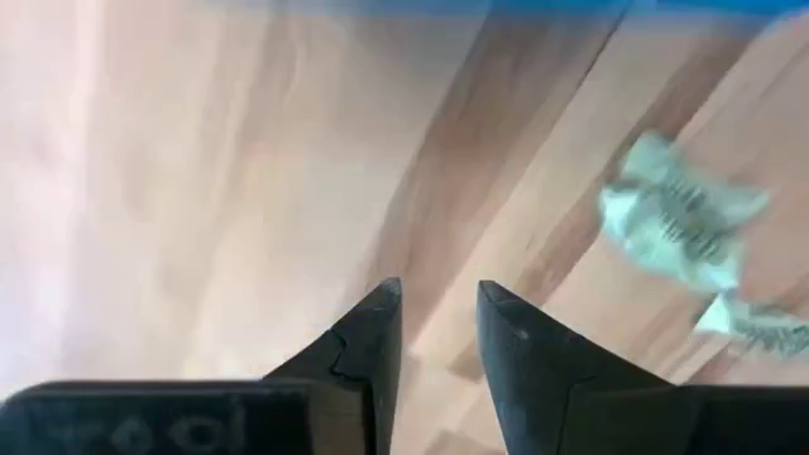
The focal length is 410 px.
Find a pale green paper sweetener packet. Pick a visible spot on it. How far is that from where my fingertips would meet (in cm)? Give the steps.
Where the fingertips would meet: pixel (445, 303), depth ≈ 11.0 cm
Pale green paper sweetener packet: pixel (675, 214), depth ≈ 16.3 cm
Ahead = object depth − fingertip depth = 16.3 − 11.0 = 5.3 cm
Right of the fingertips ≈ 9.8 cm
Down from the fingertips ≈ -2.6 cm
Distance = √(ahead² + right² + down²) = √(5.3² + 9.8² + (-2.6)²) = 11.4 cm
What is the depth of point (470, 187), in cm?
17.0
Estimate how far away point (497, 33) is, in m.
0.144
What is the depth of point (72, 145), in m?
0.177
